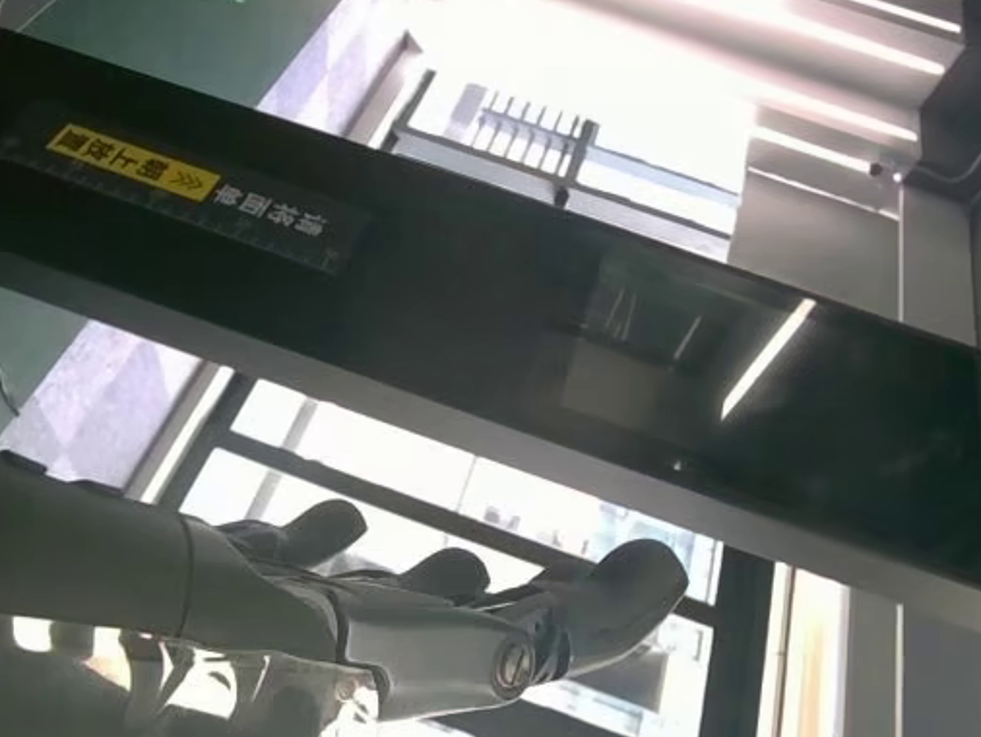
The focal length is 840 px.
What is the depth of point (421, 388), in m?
0.394
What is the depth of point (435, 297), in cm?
42.3
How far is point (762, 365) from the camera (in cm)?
42.3
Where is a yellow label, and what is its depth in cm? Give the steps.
Position in the image: (80, 142)
Endpoints: (57, 136), (213, 189)
Size in the image = sqrt((213 - 57)**2 + (189 - 136)**2) = 165 px
Actual size ~ 9.4 cm
Distance from the camera = focal length * actual size / size in the image = 840 * 9.4 / 165 = 47.9 cm
